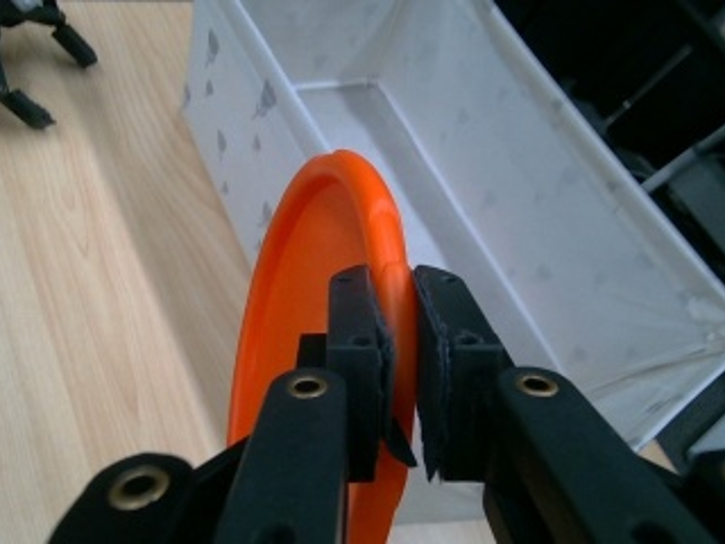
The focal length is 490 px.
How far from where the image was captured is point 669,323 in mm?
434

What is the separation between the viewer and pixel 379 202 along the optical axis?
0.409 feet

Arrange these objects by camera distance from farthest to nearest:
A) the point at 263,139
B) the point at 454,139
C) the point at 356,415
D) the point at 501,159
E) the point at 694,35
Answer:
the point at 694,35, the point at 454,139, the point at 501,159, the point at 263,139, the point at 356,415

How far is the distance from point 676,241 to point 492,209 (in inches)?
7.57

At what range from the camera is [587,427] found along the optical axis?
0.204 ft

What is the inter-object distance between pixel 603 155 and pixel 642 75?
1.896m

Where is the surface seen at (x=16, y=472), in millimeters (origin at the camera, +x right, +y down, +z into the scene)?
(-234, 136, 326)

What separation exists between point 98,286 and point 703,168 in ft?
5.803

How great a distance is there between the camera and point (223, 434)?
0.387 m

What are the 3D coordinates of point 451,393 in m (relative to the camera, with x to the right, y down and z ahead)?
(0.014, 0.019, 0.077)

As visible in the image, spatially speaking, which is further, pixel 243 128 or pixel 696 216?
pixel 696 216

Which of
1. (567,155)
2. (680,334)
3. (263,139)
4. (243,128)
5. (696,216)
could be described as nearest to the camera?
(263,139)

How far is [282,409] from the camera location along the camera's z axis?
6.6cm

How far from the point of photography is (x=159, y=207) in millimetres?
456

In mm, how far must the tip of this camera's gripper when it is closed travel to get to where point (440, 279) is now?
13

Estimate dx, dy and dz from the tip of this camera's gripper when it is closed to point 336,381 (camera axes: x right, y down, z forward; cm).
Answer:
(-1.0, 1.0, -4.0)

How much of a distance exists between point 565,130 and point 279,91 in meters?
0.283

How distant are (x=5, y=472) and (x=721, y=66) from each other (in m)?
1.274

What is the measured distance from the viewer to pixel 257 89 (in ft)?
1.123

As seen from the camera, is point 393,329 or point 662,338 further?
point 662,338

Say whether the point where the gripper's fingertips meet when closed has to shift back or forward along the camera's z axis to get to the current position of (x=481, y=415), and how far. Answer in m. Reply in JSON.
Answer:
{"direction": "back", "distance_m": 0.034}

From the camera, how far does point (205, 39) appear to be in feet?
1.296

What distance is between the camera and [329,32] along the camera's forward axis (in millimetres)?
543

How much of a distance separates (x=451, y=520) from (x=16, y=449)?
0.333 meters

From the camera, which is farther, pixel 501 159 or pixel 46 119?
pixel 501 159

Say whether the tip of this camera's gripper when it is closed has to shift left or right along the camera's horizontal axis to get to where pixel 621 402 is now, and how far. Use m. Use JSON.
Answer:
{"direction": "right", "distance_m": 0.222}

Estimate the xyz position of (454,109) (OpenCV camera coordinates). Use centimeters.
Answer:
(10.4, -18.5, 56.3)
